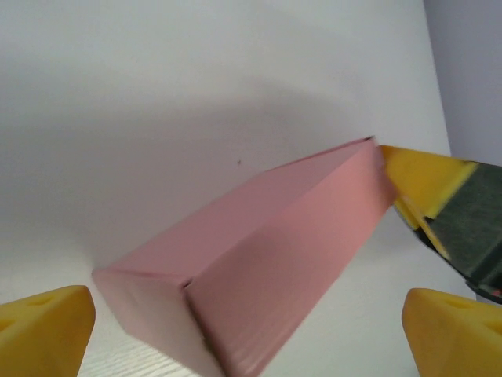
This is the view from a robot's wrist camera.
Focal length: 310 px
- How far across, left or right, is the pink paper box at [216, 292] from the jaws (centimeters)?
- That's 1.2 centimeters to the left.
